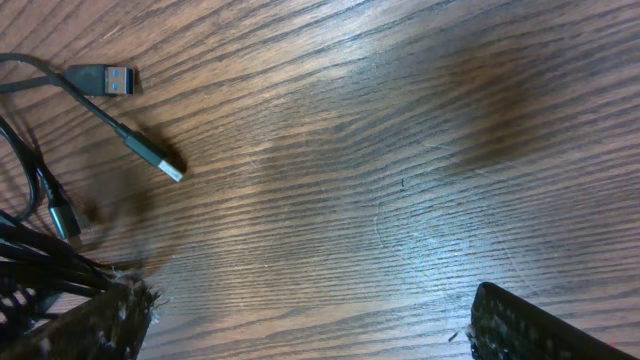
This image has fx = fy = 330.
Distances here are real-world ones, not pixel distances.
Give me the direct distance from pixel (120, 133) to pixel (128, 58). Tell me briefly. 3.7 cm
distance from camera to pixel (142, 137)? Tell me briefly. Looks like 16.1 cm.
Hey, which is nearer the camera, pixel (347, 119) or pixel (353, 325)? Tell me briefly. The closer one is pixel (347, 119).
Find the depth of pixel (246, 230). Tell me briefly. Around 17.0 cm.
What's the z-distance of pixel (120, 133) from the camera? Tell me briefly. About 16.0 cm from the camera.
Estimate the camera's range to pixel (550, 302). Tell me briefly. 13.5 cm.
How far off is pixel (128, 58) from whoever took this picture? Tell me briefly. Maybe 14.9 cm.
